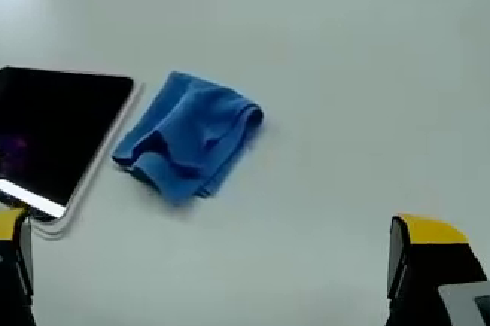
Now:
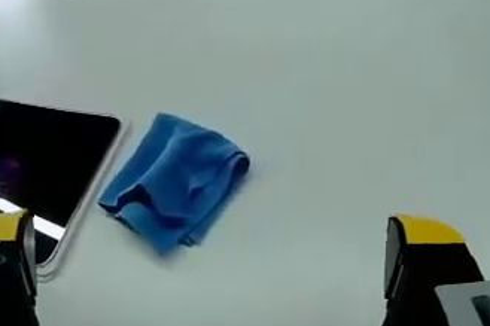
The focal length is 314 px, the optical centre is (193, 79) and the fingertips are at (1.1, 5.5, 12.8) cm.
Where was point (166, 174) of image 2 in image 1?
[181, 126]
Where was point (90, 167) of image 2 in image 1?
[102, 127]
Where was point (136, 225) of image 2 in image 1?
[151, 174]
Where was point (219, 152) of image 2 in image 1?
[232, 106]
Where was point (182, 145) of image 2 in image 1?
[197, 99]
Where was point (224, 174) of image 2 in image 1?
[238, 126]
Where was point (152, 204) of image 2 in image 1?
[168, 153]
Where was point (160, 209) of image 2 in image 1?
[175, 158]
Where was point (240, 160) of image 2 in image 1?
[253, 112]
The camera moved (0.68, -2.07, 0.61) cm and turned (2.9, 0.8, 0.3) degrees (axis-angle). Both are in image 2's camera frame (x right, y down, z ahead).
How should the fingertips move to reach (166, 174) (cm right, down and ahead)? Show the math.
Match in image 1: (181, 126)
Lens distortion: too large to triangulate
Depth by eye ≈ 21.1 cm
Right of the camera ≈ -1.9 cm
Down from the camera ≈ 6.6 cm
Offset = (right, down, depth) - fingertips = (-1.9, 6.6, 21.1) - (1.1, 5.5, 12.8) = (-3.0, 1.1, 8.3) cm
Is that point where the fingertips would close? no
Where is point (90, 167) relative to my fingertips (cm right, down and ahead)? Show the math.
Match in image 1: (102, 127)
Lens distortion: too large to triangulate
Depth by eye ≈ 24.3 cm
Right of the camera ≈ -8.6 cm
Down from the camera ≈ 7.3 cm
Offset = (right, down, depth) - fingertips = (-8.6, 7.3, 24.3) - (1.1, 5.5, 12.8) = (-9.7, 1.8, 11.5) cm
Is that point where the fingertips would close? no
